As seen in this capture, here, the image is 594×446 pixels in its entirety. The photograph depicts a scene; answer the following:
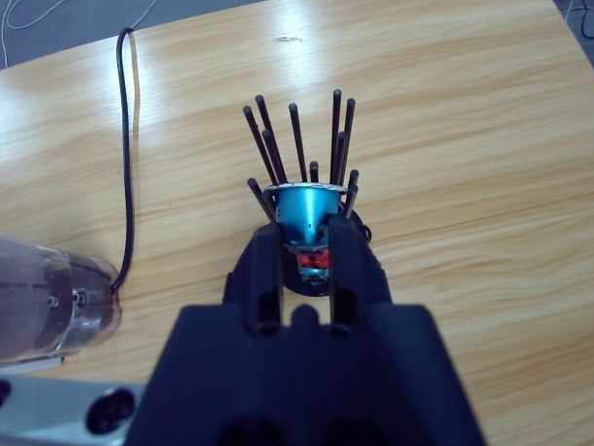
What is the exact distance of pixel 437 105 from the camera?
0.35 metres

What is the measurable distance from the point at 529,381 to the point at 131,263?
0.42 metres

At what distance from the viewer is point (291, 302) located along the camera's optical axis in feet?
0.91

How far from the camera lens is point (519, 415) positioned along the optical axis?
0.820ft

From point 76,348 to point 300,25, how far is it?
46.1 cm

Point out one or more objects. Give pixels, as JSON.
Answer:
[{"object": "black cable", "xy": [126, 137]}, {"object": "black rack", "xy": [298, 146]}, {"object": "blue capsule", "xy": [307, 210]}]

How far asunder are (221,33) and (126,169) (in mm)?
225

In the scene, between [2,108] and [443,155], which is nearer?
[443,155]

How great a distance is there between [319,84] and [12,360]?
405 millimetres

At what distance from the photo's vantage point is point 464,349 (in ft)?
0.89

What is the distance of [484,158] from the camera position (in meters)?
0.33

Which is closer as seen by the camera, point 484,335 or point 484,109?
point 484,335

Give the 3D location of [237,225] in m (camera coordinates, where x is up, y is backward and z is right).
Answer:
(-0.003, -0.325, -0.066)

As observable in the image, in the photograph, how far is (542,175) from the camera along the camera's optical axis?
1.039 feet

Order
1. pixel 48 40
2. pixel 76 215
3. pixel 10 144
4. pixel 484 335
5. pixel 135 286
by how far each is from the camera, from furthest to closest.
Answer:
pixel 48 40 > pixel 10 144 > pixel 76 215 > pixel 135 286 > pixel 484 335

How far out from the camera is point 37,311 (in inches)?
8.33

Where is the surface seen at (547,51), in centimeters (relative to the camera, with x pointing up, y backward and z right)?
(22.2, -36.4, 32.5)

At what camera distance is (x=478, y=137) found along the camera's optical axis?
33.6 centimetres
